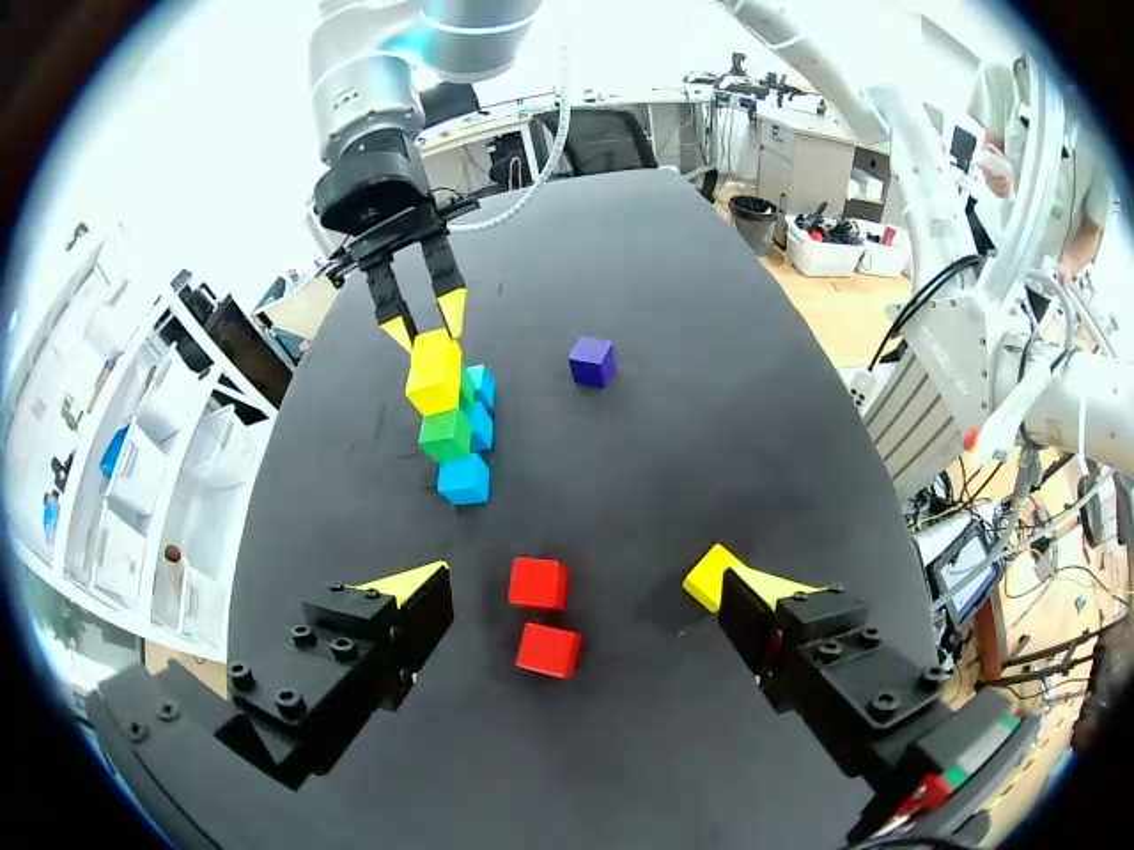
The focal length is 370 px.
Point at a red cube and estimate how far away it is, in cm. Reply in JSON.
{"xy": [550, 650], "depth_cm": 19.2}
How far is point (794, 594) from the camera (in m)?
0.079
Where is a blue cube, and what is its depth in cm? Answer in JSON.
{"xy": [463, 479], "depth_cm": 26.5}
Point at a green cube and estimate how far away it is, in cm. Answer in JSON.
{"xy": [447, 432], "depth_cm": 25.2}
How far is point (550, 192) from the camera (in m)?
0.624
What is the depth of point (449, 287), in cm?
25.5
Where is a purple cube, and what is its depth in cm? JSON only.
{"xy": [592, 355], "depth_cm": 31.3}
